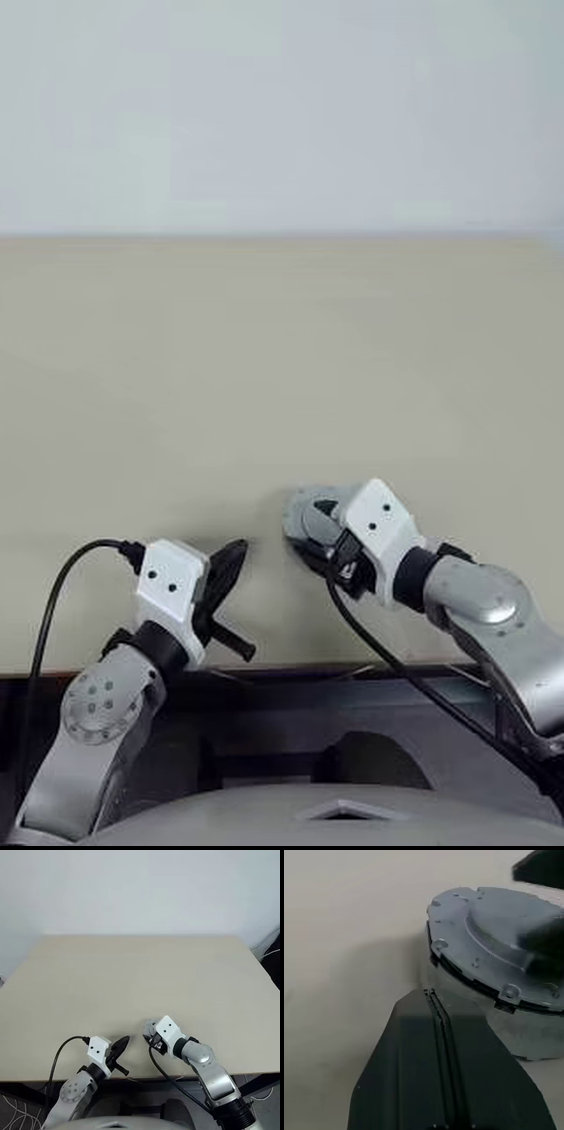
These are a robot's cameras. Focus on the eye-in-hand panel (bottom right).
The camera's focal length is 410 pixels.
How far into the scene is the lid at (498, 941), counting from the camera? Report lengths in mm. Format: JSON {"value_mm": 157}
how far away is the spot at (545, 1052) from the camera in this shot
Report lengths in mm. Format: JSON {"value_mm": 165}
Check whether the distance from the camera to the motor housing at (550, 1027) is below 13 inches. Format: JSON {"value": true}
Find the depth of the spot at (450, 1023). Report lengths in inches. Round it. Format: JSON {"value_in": 3}
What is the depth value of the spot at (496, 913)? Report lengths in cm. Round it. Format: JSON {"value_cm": 18}
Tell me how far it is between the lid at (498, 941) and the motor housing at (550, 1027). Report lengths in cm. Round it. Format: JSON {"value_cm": 4}
